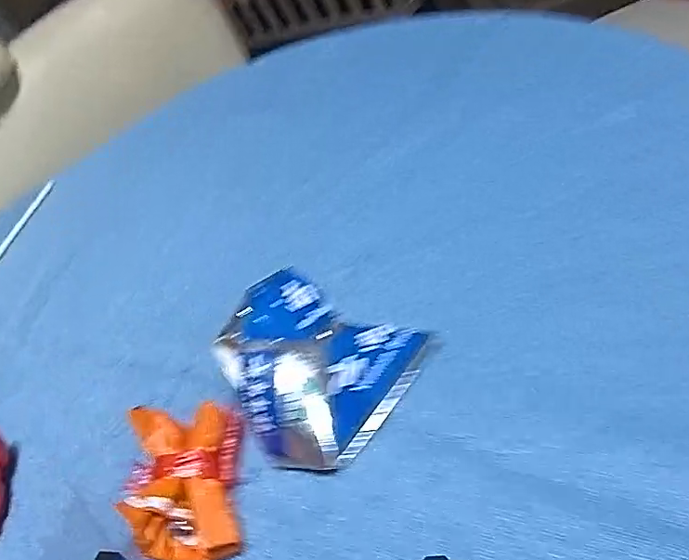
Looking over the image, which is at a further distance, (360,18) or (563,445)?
(360,18)

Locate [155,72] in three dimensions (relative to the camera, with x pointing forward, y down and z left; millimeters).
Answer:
(801, -329, 272)

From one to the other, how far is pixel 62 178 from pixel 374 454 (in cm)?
60.0

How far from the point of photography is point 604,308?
8.99 inches

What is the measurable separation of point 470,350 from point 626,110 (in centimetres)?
21.2

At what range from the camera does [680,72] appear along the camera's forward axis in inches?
13.43

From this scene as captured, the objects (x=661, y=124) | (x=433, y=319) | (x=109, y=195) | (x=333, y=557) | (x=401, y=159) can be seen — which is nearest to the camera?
(x=333, y=557)

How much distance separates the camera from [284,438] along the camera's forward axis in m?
0.218

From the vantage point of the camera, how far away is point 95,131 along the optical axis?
737 millimetres

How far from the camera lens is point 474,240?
286 mm

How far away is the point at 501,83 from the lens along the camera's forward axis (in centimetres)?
39.8

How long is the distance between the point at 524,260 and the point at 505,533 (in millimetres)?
134

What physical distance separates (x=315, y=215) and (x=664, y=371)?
22.6 centimetres

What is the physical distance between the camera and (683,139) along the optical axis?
289 mm

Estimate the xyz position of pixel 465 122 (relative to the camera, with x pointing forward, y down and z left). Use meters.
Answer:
(0.375, -0.110, -0.084)

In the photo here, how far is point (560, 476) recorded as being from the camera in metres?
0.183

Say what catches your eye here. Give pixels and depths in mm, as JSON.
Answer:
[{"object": "blue packet", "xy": [313, 380], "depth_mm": 226}, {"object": "orange wrapper", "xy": [184, 491], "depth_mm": 207}]

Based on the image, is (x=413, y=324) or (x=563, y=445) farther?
(x=413, y=324)
